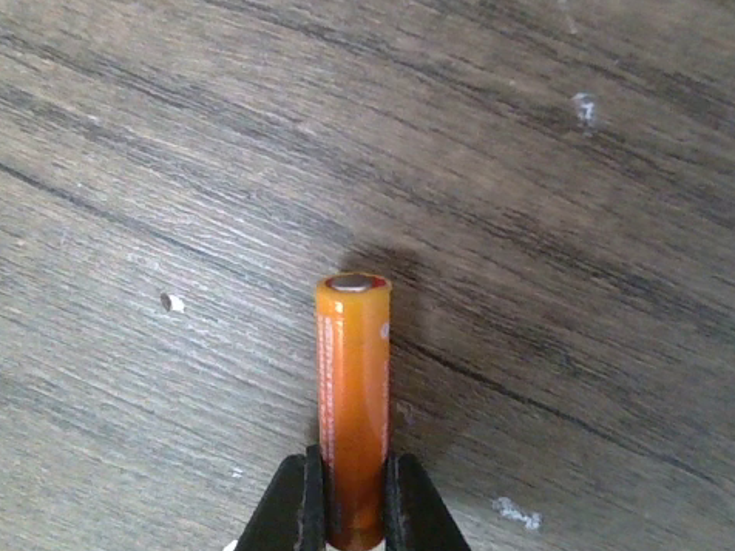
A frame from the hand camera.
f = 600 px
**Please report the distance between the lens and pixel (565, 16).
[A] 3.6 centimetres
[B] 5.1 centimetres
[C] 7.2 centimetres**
C

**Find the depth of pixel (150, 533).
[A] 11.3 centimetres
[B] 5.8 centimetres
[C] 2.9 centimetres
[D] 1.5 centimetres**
A

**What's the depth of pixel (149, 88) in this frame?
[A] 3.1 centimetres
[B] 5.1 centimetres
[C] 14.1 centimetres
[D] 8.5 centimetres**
D

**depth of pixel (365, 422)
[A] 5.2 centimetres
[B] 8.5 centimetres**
B

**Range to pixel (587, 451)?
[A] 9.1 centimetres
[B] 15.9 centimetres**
A

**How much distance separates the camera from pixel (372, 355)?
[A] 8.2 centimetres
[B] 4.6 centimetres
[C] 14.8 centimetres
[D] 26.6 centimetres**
A

